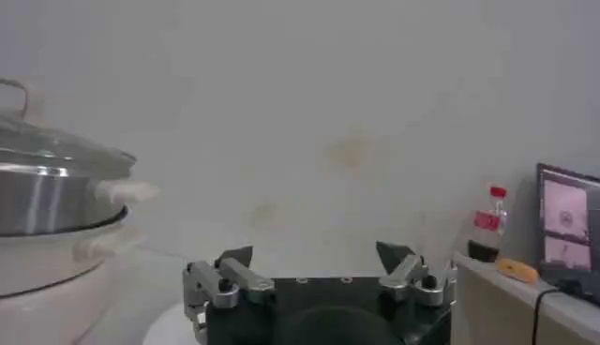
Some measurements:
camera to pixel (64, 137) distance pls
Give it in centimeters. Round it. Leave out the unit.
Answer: 29
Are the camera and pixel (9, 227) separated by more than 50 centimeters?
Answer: no
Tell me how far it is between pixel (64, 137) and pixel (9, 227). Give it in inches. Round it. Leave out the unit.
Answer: 4
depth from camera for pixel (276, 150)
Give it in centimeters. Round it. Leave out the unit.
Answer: 68
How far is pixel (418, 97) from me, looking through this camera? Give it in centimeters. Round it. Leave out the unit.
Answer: 69
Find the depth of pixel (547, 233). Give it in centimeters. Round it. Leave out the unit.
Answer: 66
